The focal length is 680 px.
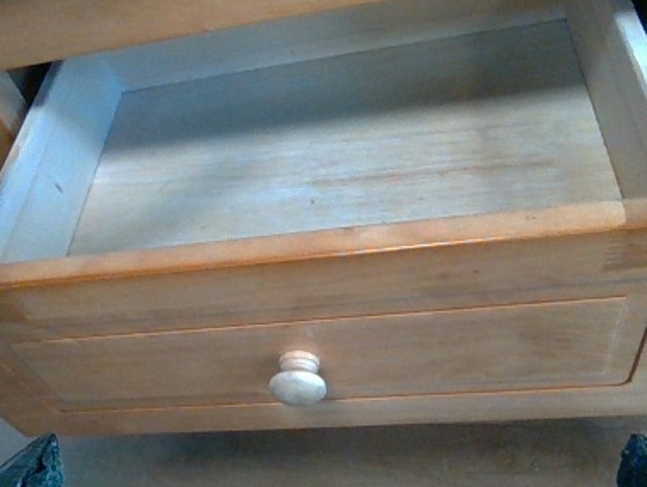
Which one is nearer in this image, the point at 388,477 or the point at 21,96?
the point at 21,96

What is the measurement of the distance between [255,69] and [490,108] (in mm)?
182

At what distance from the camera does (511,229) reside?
0.24 meters

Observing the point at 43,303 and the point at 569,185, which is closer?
the point at 43,303

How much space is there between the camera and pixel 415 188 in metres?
0.41

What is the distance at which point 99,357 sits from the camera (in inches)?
12.22

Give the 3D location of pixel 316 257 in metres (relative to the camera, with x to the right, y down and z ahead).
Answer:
(-0.003, 0.005, 0.250)

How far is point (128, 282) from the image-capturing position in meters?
0.27

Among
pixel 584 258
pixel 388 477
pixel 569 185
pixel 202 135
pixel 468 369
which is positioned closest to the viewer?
pixel 584 258

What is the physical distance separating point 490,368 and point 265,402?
0.11 m

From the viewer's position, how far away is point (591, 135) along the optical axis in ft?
1.35

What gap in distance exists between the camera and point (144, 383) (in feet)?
1.07

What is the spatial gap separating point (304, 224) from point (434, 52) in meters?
0.17

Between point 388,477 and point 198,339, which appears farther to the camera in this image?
point 388,477

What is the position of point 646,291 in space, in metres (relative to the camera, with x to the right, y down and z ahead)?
(0.119, 0.018, 0.260)

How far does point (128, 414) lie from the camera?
35.7 cm

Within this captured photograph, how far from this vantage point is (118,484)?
0.65m

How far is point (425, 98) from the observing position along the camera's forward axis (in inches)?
18.28

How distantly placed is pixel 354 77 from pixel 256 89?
2.84 inches

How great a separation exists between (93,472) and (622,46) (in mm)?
592

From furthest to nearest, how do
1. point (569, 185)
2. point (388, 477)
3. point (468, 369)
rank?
point (388, 477)
point (569, 185)
point (468, 369)

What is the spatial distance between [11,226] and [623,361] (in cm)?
31.9

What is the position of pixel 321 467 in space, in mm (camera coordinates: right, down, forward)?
(-2, 210, 625)
